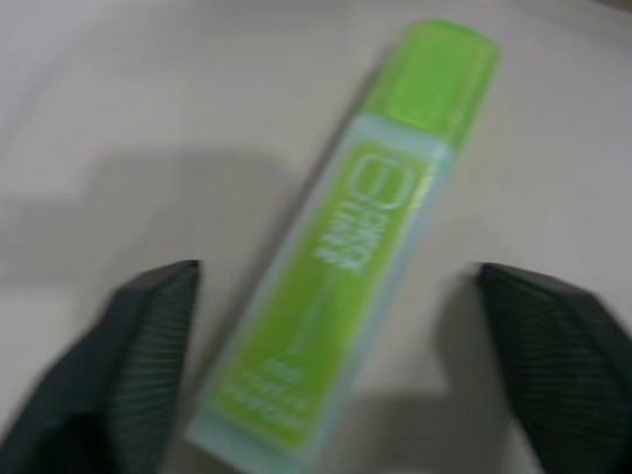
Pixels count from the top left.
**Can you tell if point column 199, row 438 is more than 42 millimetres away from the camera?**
yes

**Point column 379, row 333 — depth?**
100 millimetres

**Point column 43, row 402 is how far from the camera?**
59 millimetres

